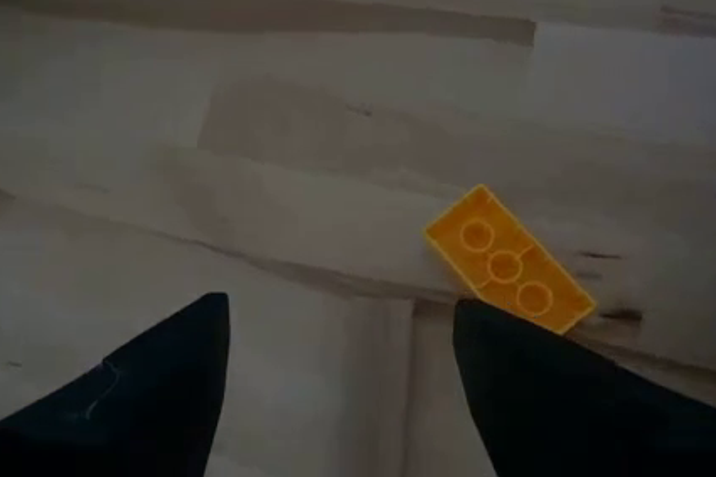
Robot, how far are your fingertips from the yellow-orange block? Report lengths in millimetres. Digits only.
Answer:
129
